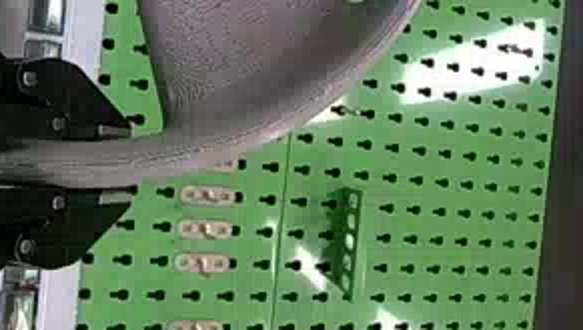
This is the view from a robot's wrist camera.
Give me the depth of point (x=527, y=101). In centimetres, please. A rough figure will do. Approximately 77 centimetres
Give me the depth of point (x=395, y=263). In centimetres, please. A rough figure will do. Approximately 71 centimetres
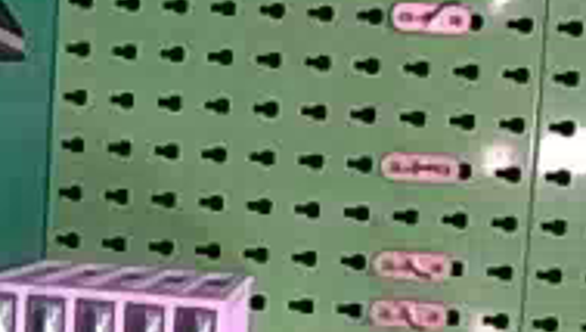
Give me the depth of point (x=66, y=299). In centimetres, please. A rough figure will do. Approximately 55 centimetres
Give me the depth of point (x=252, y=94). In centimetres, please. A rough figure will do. Approximately 69 centimetres
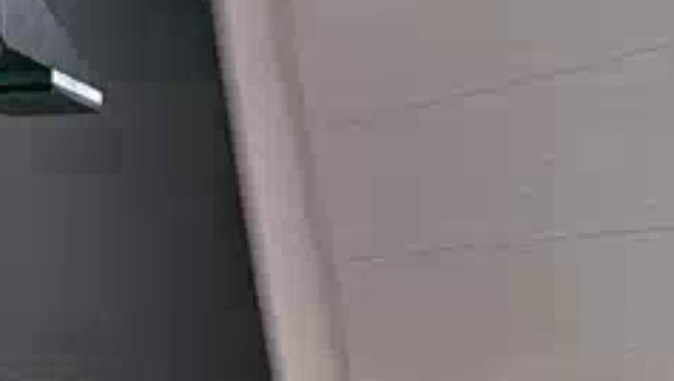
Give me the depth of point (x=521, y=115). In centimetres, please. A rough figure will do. Approximately 112 centimetres
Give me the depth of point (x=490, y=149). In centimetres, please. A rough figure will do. Approximately 115 centimetres
